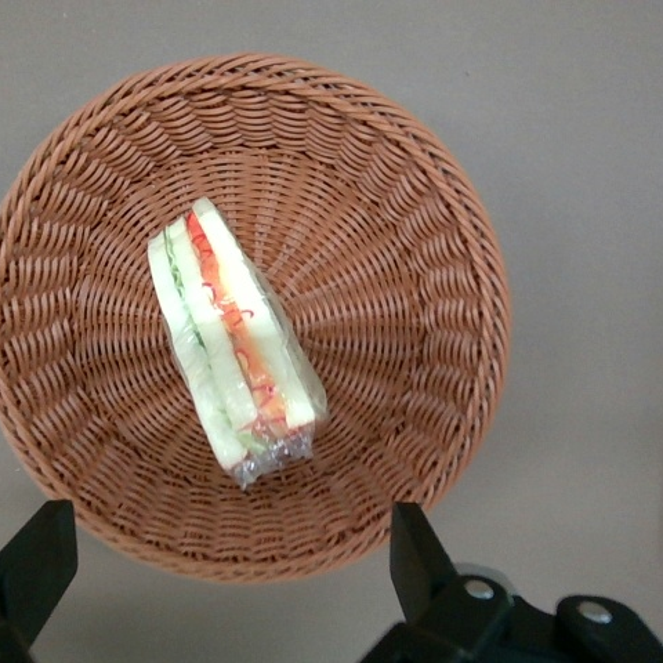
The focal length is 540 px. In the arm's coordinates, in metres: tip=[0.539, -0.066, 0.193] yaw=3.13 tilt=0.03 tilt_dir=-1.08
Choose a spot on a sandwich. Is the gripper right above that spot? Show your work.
Sandwich: pixel (234, 352)
Where the gripper would land: (249, 444)
Offset right in the image ≈ -0.007 m
Offset up in the image ≈ 0.035 m
Image right, in the arm's axes = (cos(yaw), sin(yaw)) = (cos(3.13), sin(3.13)) = (-1.000, 0.012)
Image up, in the arm's axes = (-sin(yaw), cos(yaw)) = (-0.012, -1.000)
Move = offset right × image right + offset up × image up = -0.007 × (-1.000, 0.012) + 0.035 × (-0.012, -1.000) = (0.007, -0.035) m
New position = tip + move = (0.539, -0.066) + (0.007, -0.035) = (0.546, -0.101) m
Distance to move = √(0.007² + (-0.035)²) = 0.036 m
Lined up (within 0.02 m)? 0.036 ≥ 0.02, so no
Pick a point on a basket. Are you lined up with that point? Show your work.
Basket: pixel (410, 207)
Where the gripper would land: (249, 444)
Offset right in the image ≈ 0.088 m
Offset up in the image ≈ 0.105 m
Image right, in the arm's axes = (cos(yaw), sin(yaw)) = (cos(3.13), sin(3.13)) = (-1.000, 0.012)
Image up, in the arm's axes = (-sin(yaw), cos(yaw)) = (-0.012, -1.000)
Move = offset right × image right + offset up × image up = 0.088 × (-1.000, 0.012) + 0.105 × (-0.012, -1.000) = (-0.089, -0.104) m
New position = tip + move = (0.539, -0.066) + (-0.089, -0.104) = (0.450, -0.170) m
Distance to move = √((-0.089)² + (-0.104)²) = 0.137 m
Lined up (within 0.02 m)? 0.137 ≥ 0.02, so no
